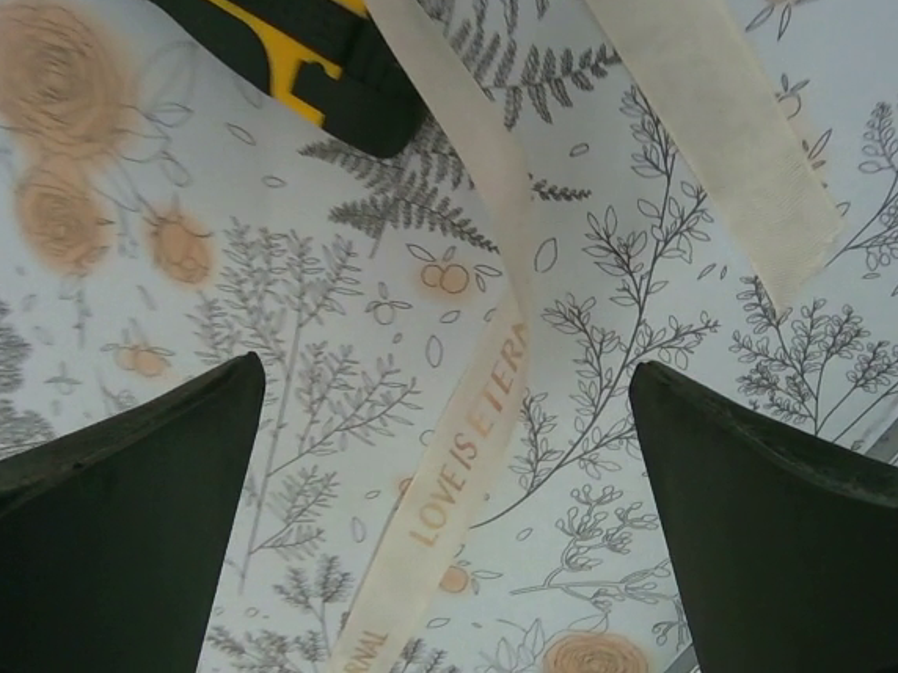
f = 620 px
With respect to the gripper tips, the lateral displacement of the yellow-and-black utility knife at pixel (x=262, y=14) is 4 cm left.
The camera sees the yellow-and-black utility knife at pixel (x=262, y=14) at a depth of 14 cm.
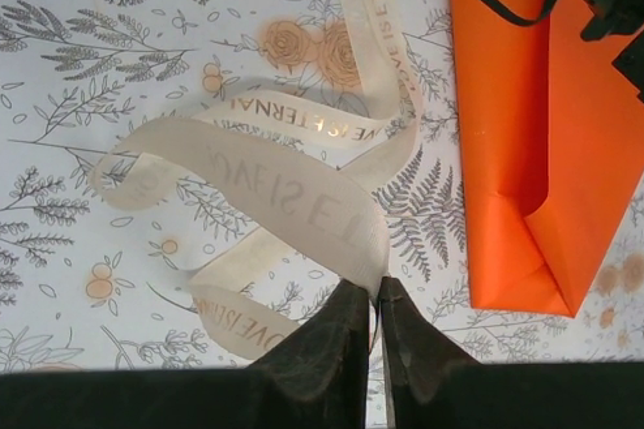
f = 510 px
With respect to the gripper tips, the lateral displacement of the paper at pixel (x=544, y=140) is 12 cm right.
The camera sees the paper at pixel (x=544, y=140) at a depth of 36 cm.
